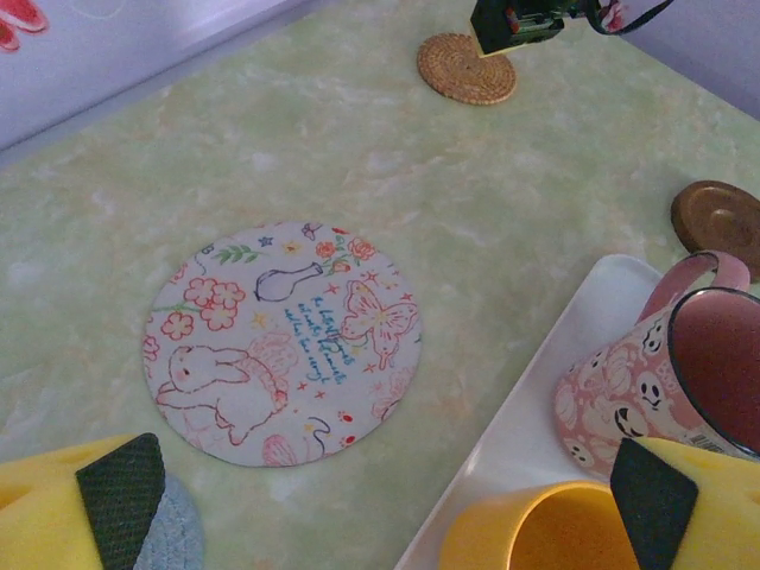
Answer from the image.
- the yellow cup at pixel (534, 534) left or right of hand: right
- sideways move to the white tray at pixel (523, 416): 9 centimeters to the right
- hand-frame displacement to the pale blue coaster at pixel (172, 534): 11 centimeters to the left / 16 centimeters down / 8 centimeters forward
- sideways move to the printed coaster at pixel (283, 339): 7 centimeters to the left
- left or right the pink cup at pixel (629, 398): right
- the white tray at pixel (523, 416) camera depth: 31 centimeters
